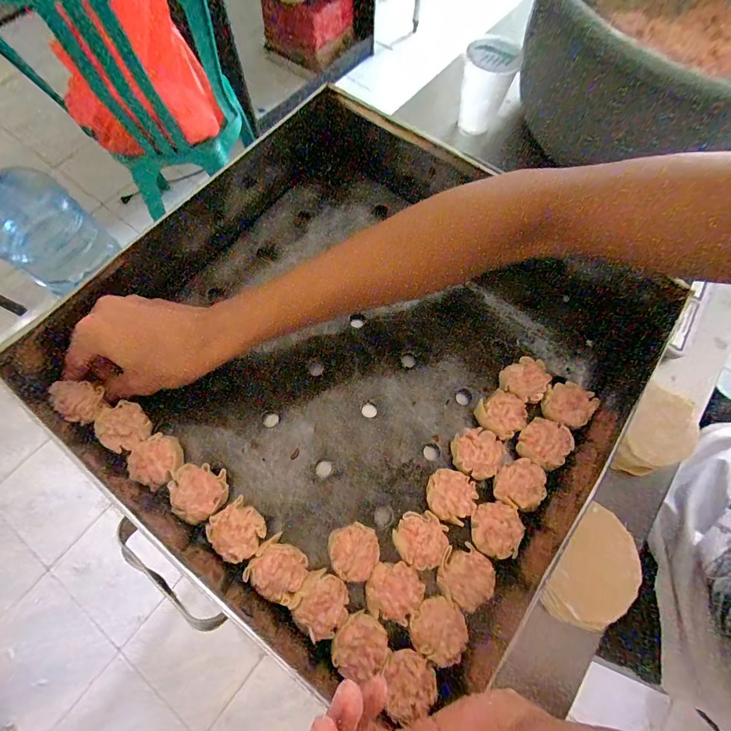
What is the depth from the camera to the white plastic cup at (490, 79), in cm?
46.0
